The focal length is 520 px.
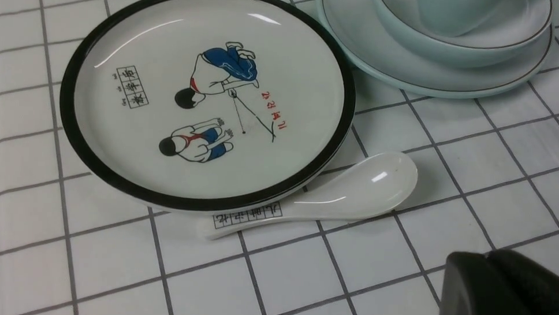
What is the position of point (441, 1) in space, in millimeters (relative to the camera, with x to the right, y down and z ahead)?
(110, -106, 356)

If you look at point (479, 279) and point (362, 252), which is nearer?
point (479, 279)

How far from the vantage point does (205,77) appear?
37.0 cm

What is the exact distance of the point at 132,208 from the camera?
31.6 centimetres

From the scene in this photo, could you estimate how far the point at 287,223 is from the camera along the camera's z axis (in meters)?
0.316

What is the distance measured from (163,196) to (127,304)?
2.42 inches

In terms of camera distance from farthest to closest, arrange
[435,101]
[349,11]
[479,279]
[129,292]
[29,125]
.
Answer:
[349,11], [435,101], [29,125], [129,292], [479,279]

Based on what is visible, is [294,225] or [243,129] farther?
[243,129]

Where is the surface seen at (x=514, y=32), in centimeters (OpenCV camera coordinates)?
(17.0, -9.0, 37.7)

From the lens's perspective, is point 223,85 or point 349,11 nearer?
point 223,85

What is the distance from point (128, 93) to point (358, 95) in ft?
0.528

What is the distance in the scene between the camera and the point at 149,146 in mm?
335

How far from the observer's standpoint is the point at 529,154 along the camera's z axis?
353 mm

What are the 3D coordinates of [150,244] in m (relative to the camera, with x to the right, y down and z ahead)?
(-0.075, 0.051, 0.304)

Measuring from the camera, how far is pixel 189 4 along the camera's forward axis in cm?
39.3

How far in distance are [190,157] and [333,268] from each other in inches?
4.45

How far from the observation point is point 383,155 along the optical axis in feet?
1.041

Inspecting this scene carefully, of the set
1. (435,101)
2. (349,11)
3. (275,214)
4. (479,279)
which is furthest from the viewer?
(349,11)

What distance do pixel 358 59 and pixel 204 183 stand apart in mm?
142

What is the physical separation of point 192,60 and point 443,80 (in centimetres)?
18.1

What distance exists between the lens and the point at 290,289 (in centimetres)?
29.3

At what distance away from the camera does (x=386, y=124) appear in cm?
36.2

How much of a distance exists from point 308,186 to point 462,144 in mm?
113
